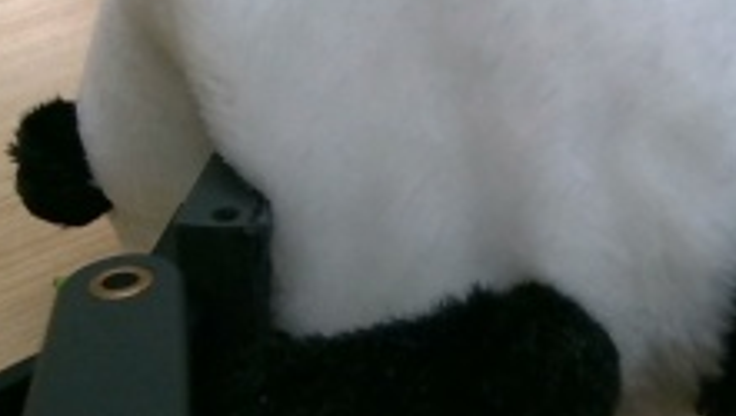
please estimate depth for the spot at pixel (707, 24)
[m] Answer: It's about 0.076 m away.
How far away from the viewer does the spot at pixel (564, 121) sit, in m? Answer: 0.077 m.
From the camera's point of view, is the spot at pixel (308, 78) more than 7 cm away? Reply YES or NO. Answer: YES.
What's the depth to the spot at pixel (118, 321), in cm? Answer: Roughly 6.8 cm.
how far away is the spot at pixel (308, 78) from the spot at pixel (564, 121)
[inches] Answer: Estimated: 1.3 in.
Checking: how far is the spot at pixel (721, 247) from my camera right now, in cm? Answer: Somewhere near 6.9 cm.
